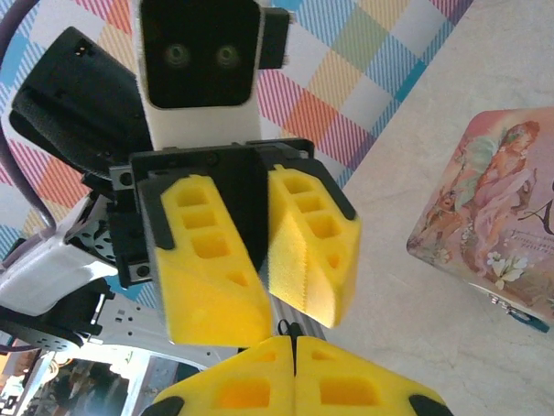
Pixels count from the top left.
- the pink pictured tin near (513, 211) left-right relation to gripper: right
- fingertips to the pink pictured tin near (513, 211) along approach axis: 0.225 metres
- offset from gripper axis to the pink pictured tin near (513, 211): 0.199 metres to the right and 0.061 metres down
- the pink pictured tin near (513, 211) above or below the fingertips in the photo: above
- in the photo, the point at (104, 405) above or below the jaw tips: below
